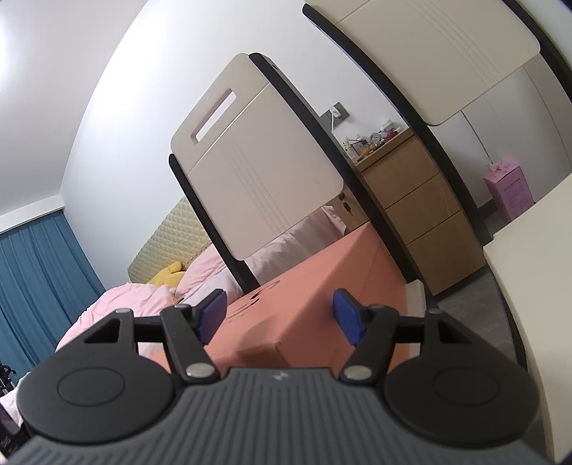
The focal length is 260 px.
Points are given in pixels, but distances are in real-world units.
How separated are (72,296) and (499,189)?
140.43 inches

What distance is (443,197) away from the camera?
730mm

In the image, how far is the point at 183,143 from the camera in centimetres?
56.7

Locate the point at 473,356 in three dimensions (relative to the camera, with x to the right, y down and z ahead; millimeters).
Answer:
(53, 34, 52)

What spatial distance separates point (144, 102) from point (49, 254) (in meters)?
2.175

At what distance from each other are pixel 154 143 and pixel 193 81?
1.697 ft

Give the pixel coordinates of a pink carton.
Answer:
(508, 188)

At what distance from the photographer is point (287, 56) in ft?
3.784

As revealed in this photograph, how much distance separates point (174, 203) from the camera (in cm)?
169.7

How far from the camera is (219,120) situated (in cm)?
50.2

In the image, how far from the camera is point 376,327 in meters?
0.078

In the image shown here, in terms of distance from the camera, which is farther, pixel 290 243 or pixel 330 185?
pixel 290 243

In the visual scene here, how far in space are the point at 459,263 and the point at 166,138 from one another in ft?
5.741

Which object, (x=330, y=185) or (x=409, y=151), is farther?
(x=409, y=151)

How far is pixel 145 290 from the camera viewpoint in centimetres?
105.0

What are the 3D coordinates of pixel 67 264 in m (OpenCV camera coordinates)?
(-2.457, 0.400, 2.388)

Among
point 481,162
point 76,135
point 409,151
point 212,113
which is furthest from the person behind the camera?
point 76,135

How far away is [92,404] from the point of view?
0.037 metres
